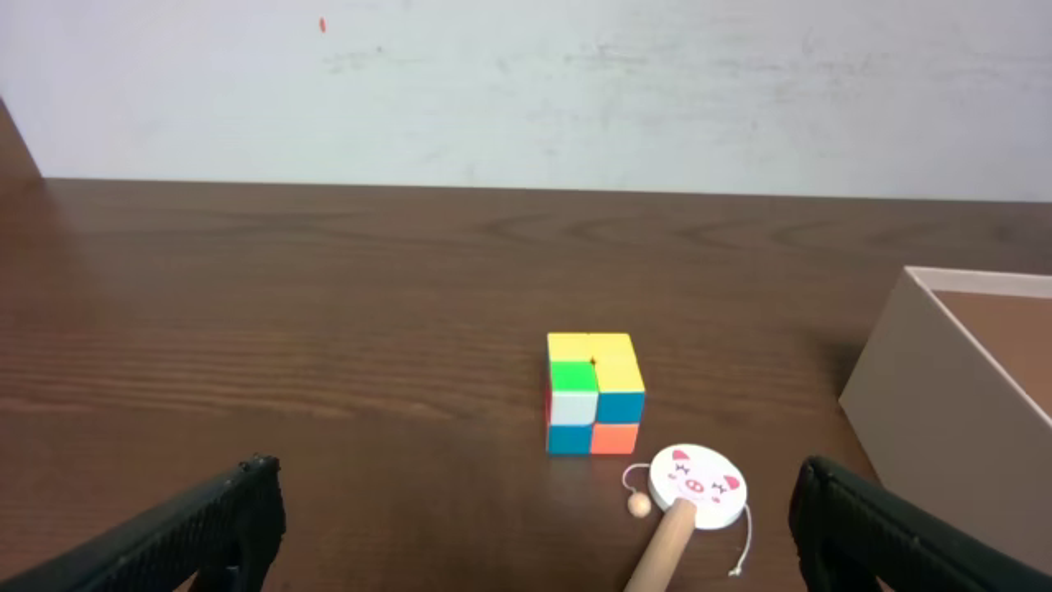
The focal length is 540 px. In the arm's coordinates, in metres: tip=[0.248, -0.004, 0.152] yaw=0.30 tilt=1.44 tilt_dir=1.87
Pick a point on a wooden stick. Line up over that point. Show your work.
Wooden stick: at (663, 553)
Going straight down, the gripper lands: below the picture
Gap right in the picture ≈ 0.067 m
Gap up in the picture ≈ 0.079 m
Picture right, in the arm's axes = (cos(yaw), sin(yaw)) = (cos(0.30), sin(0.30)) = (0.955, 0.296)
Picture up, in the arm's axes = (-sin(yaw), cos(yaw)) = (-0.296, 0.955)
Move = gap right * picture right + gap up * picture up = 0.067 * (0.955, 0.296) + 0.079 * (-0.296, 0.955) = (0.041, 0.095) m
Goal = tip + move = (0.248, -0.004) + (0.041, 0.095) = (0.289, 0.091) m
Length of the move = sqrt(0.041^2 + 0.095^2) = 0.103 m
Lined up already (within 0.02 m)? 0.103 >= 0.02, so no
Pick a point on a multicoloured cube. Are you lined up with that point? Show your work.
Multicoloured cube: at (597, 397)
Going straight down, the gripper lands: below the picture
Gap right in the picture ≈ 0.040 m
Gap up in the picture ≈ 0.145 m
Picture right, in the arm's axes = (cos(yaw), sin(yaw)) = (cos(0.30), sin(0.30)) = (0.955, 0.296)
Picture up, in the arm's axes = (-sin(yaw), cos(yaw)) = (-0.296, 0.955)
Move = gap right * picture right + gap up * picture up = 0.040 * (0.955, 0.296) + 0.145 * (-0.296, 0.955) = (-0.005, 0.150) m
Goal = tip + move = (0.248, -0.004) + (-0.005, 0.150) = (0.243, 0.146) m
Length of the move = sqrt((-0.005)^2 + 0.150^2) = 0.150 m
Lined up (within 0.02 m)? 0.150 >= 0.02, so no
